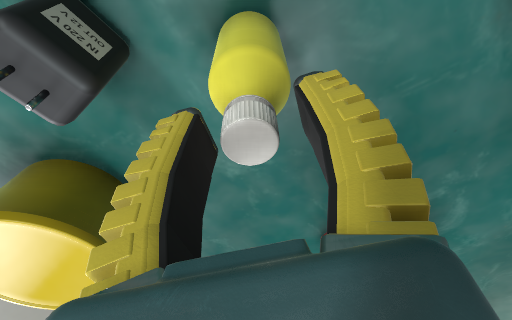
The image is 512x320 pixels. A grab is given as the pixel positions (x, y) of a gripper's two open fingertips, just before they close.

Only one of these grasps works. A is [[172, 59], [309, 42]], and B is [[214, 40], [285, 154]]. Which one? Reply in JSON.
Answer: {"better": "B", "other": "slips"}

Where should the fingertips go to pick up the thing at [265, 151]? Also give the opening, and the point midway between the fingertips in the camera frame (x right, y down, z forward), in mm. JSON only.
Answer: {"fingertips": [[201, 97], [298, 98]], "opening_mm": 49, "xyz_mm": [-3, -31, 146]}

